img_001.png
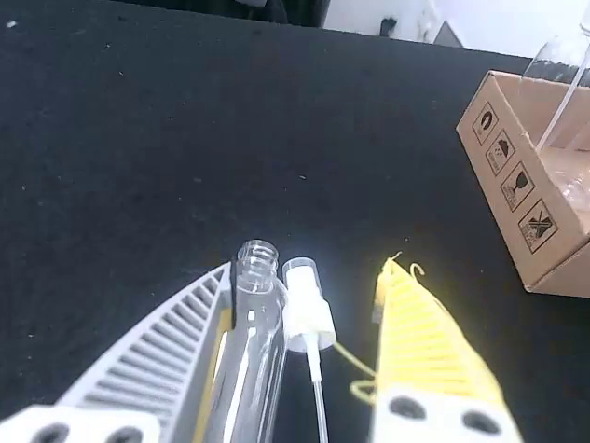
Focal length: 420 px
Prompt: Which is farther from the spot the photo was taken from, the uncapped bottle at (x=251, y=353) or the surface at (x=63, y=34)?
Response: surface at (x=63, y=34)

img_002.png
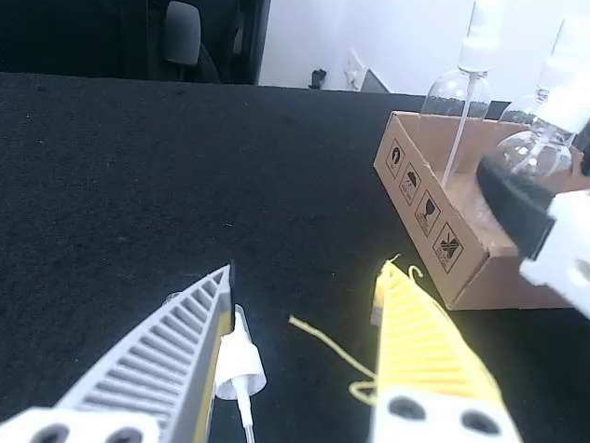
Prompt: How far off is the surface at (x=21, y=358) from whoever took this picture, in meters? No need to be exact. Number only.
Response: 0.20

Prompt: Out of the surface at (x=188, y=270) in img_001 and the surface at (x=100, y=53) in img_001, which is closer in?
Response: surface at (x=188, y=270) in img_001

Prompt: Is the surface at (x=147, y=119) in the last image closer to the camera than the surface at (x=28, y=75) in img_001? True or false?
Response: false

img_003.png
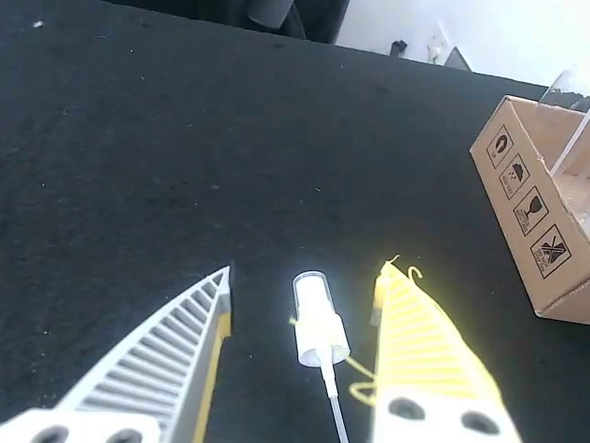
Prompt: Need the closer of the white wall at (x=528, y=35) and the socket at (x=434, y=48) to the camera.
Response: white wall

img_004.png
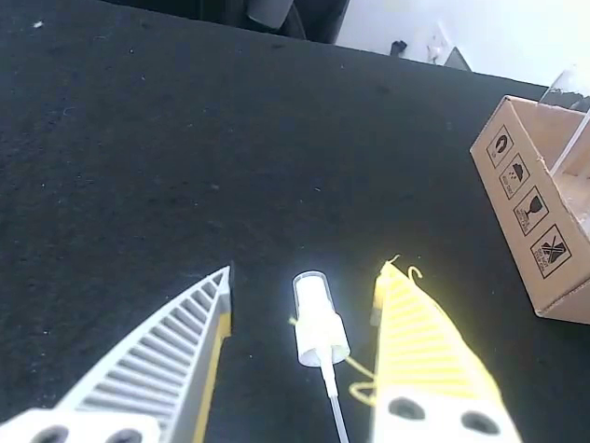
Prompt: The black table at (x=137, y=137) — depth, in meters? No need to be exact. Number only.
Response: 0.28

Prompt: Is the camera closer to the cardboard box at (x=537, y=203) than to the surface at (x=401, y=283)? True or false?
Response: false

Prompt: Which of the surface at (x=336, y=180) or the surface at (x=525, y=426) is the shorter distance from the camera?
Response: surface at (x=525, y=426)

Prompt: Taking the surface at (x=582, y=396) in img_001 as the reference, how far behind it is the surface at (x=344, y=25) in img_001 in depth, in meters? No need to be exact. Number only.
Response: 1.54

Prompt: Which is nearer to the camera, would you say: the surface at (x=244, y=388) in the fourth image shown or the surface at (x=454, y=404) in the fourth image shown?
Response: surface at (x=454, y=404) in the fourth image shown

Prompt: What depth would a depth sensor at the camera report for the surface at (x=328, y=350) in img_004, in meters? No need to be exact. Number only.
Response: 0.19

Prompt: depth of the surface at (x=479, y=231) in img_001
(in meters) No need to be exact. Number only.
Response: 0.28

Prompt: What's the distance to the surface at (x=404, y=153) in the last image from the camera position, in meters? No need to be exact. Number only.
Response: 0.33

